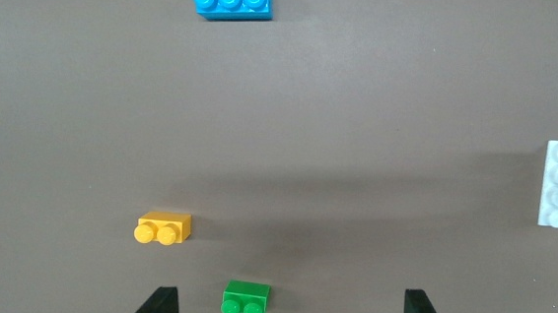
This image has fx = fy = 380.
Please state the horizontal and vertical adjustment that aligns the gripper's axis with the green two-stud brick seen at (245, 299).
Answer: 0.093 metres left; 0.181 metres down
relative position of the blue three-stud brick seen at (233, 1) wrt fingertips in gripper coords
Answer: 0.097 metres left; 0.225 metres up; 0.337 metres forward
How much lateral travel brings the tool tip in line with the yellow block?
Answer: 0.203 metres left
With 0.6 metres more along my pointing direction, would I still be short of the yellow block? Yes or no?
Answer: no
